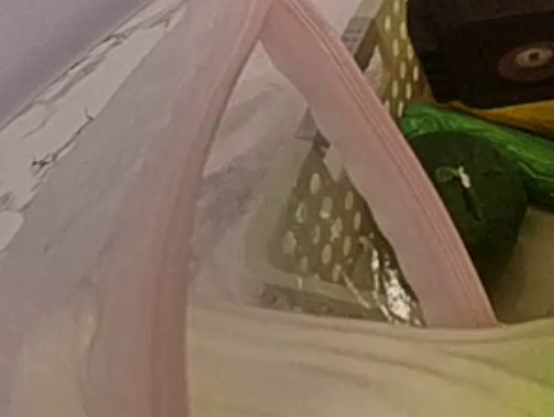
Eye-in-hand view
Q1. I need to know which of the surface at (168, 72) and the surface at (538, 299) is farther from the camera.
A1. the surface at (168, 72)

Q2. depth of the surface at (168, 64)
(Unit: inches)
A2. 17.7 inches

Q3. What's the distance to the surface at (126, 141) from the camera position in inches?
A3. 16.1 inches

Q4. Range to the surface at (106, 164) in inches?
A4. 15.8 inches

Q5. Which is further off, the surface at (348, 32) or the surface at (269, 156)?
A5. the surface at (269, 156)

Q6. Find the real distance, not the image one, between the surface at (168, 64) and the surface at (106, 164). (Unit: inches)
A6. 3.7 inches

